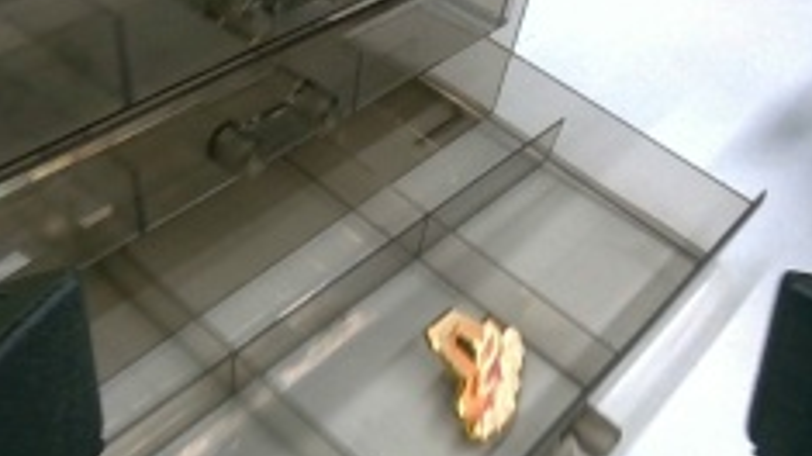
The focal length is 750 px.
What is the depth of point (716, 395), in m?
0.212
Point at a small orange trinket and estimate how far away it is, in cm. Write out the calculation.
Position in the image: (475, 378)
Edge pixels: (464, 313), (506, 419)
Span in the image = sqrt((506 - 464)**2 + (419 - 313)**2) = 114 px
Actual span ~ 3.0 cm
Distance = focal length * actual span / span in the image = 750 * 3.0 / 114 = 19.7 cm
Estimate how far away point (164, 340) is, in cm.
19.6
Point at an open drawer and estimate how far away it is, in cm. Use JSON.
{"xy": [606, 236], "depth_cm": 24.7}
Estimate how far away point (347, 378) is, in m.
0.199
